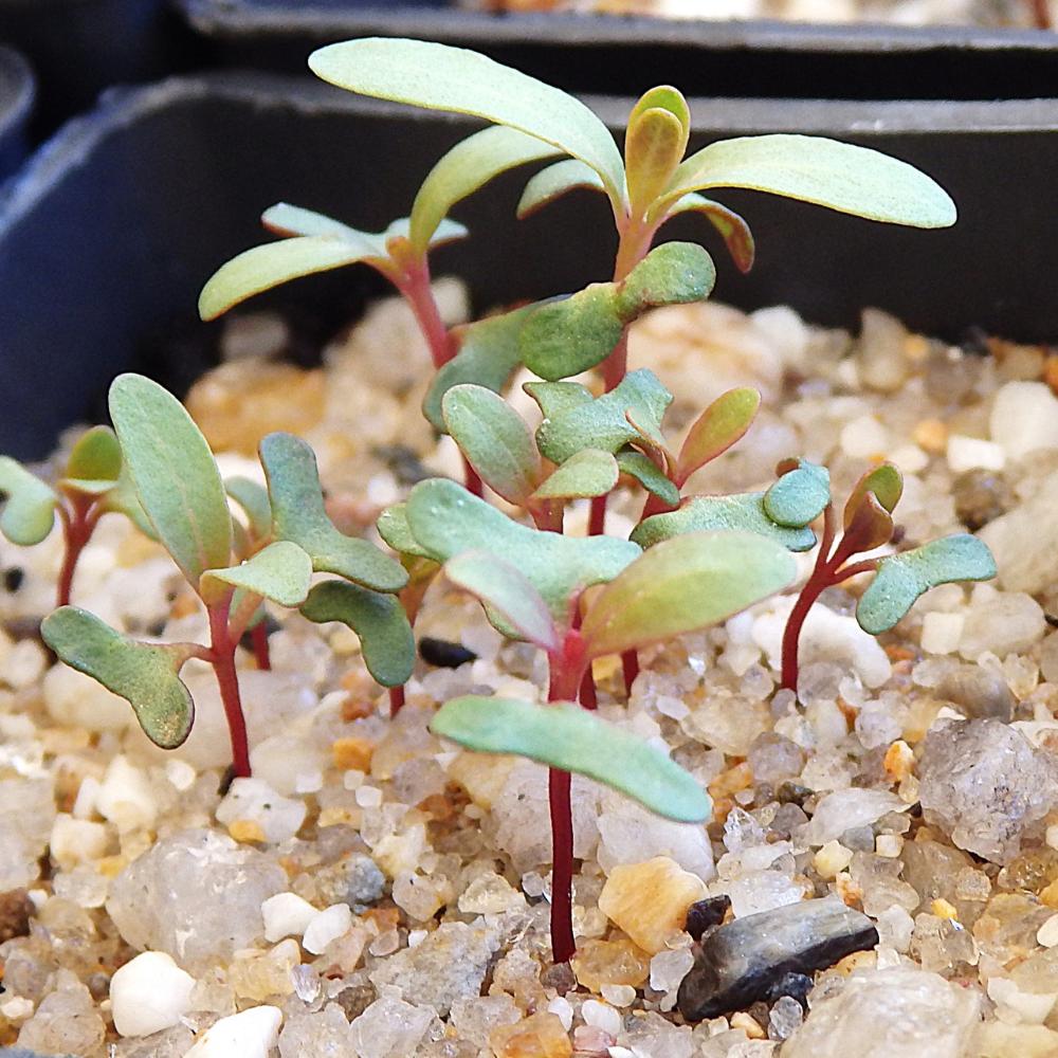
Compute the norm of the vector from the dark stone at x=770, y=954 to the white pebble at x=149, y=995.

3.1 cm

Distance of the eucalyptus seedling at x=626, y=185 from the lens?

10.6 cm

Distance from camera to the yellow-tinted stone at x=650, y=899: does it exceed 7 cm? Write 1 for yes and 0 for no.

1

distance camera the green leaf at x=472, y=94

10.0 cm

